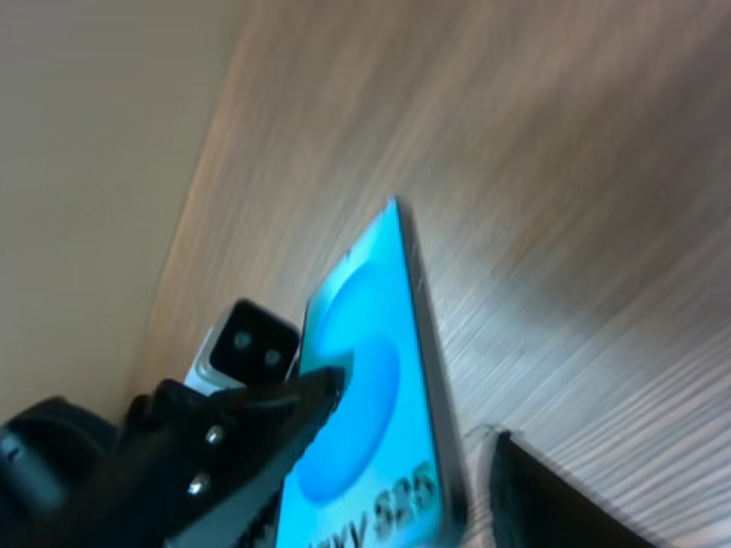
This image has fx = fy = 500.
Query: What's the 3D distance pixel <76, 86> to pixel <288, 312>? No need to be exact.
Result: roughly 32 cm
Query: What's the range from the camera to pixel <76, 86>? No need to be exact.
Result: It's roughly 45 cm from the lens.
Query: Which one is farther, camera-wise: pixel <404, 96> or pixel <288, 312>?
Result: The farther one is pixel <288, 312>.
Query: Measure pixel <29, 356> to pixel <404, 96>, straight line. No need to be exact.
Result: 61 cm
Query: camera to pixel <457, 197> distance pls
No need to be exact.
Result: About 42 cm.
